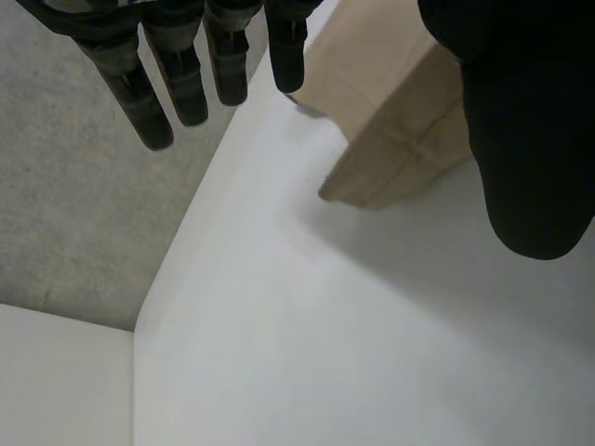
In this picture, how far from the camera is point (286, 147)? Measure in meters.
Point (286, 147) sits about 0.358 meters away.
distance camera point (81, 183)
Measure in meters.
0.530 meters, roughly.
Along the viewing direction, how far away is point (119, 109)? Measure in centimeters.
Estimated at 51.9 centimeters.
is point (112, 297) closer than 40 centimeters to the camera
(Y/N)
N
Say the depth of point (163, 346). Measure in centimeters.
Estimated at 45.1 centimeters.
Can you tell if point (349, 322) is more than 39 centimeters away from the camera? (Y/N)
N
